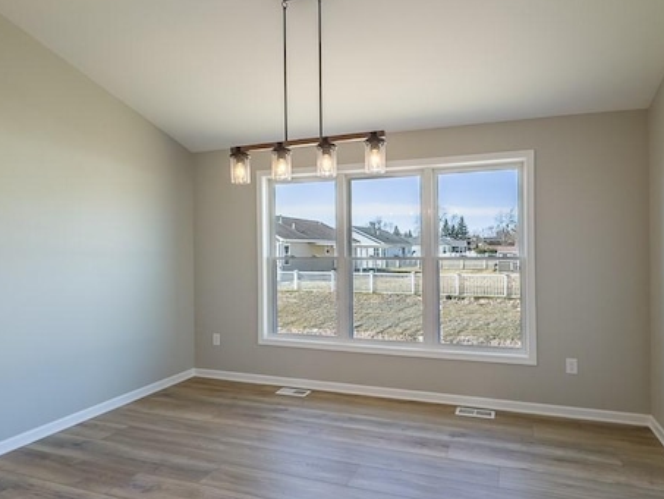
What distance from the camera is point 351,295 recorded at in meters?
4.02

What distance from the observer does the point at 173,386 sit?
4288mm

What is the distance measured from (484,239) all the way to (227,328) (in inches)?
111

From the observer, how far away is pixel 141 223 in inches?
159

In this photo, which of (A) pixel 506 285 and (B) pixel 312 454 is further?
(A) pixel 506 285

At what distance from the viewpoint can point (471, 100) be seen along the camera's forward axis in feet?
10.1

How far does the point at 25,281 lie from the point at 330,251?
2390 millimetres

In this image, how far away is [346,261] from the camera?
4009mm

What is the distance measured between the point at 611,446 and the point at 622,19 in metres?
2.79

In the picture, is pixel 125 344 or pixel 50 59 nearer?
pixel 50 59

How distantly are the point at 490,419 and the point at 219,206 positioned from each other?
11.1 ft

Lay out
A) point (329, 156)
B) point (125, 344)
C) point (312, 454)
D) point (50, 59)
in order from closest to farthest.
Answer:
1. point (329, 156)
2. point (312, 454)
3. point (50, 59)
4. point (125, 344)

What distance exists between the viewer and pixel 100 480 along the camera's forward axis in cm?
261

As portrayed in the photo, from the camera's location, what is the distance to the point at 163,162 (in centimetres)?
425

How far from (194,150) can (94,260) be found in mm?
1553

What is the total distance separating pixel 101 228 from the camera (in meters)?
3.71

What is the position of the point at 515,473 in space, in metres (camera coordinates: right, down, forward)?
(1.14, 1.38, 2.34)

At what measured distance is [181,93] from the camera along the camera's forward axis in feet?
11.7

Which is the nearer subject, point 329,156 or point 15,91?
point 329,156

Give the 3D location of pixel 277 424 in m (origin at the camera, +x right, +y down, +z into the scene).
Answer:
(-0.41, 1.40, 3.24)

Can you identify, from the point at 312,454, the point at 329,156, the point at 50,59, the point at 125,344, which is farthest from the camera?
the point at 125,344

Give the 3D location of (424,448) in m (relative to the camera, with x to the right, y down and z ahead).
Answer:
(0.66, 1.39, 2.72)

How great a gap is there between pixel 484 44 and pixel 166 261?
3536mm
